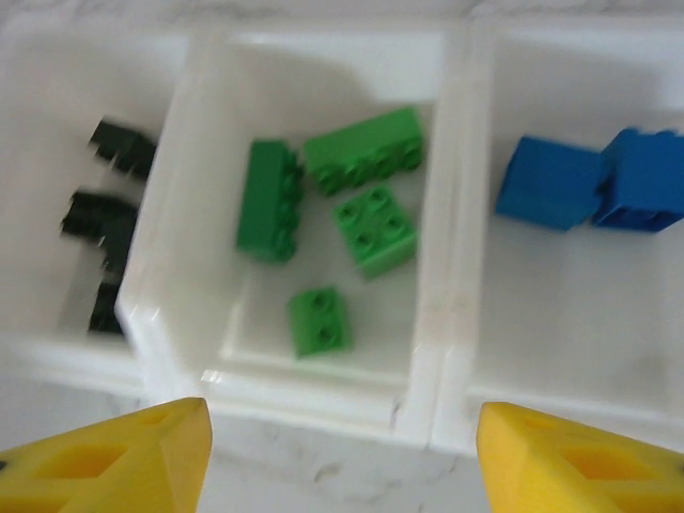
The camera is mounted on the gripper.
Estimate the blue lego located at (x=554, y=179)'s real width, not how big it looks in the image. (Unit: cm) Answer in JSON.
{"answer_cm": 4.6}

Depth reading at the blue lego located at (x=554, y=179)? (Unit: cm) Answer in JSON.
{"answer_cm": 20.1}

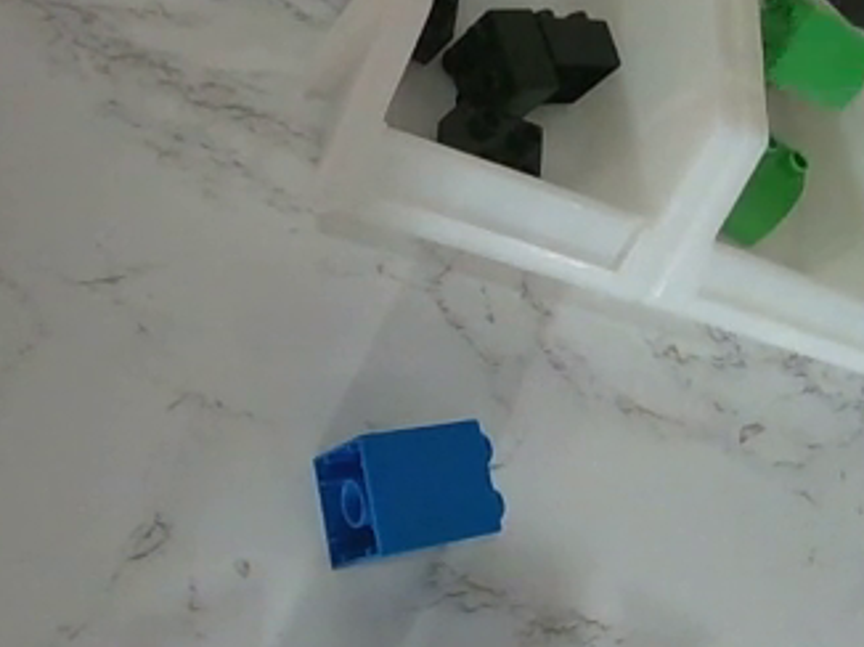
Depth reading at the blue lego located at (x=396, y=489)? (Unit: cm) Answer in JSON.
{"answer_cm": 27.3}

